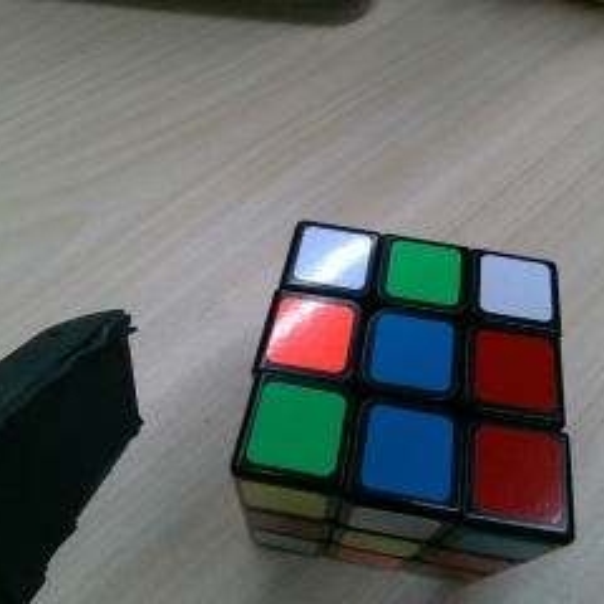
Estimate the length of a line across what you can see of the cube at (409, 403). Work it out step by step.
Physical size ≈ 5.5 cm
Opposite edges: (256, 378), (561, 429)
Apparent size = √((561 − 256)² + (429 − 378)²) = 309 px
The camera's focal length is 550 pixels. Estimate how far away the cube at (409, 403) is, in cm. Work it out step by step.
Depth = focal length × physical size ÷ apparent size = 550 × 5.5 ÷ 309 = 9.8 cm
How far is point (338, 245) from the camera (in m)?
0.114
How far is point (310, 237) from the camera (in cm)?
10.9
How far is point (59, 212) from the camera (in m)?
0.188
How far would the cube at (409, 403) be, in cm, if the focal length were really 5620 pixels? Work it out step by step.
Depth = focal length × physical size ÷ apparent size = 5620 × 5.5 ÷ 309 = 100.0 cm
